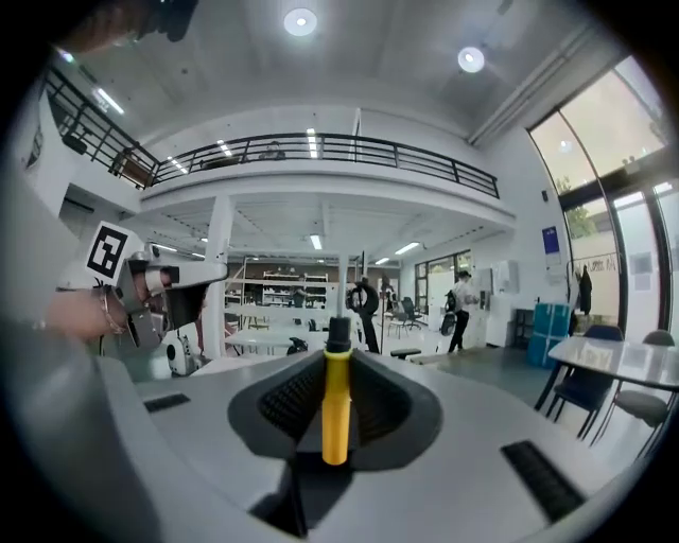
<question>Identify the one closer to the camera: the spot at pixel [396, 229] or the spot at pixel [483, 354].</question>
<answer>I'd say the spot at pixel [483, 354].</answer>
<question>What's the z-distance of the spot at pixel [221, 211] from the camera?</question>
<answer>1.90 m from the camera.</answer>
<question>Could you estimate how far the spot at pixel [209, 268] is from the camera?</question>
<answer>0.18 m.</answer>
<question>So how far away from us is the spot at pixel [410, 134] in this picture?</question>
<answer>Looks like 2.67 m.</answer>
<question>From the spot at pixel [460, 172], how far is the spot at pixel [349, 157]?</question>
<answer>Around 2.41 m, point to point.</answer>
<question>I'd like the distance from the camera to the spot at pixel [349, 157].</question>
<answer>2.40 m.</answer>
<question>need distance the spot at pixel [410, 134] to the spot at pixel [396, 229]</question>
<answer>roughly 2.31 m</answer>
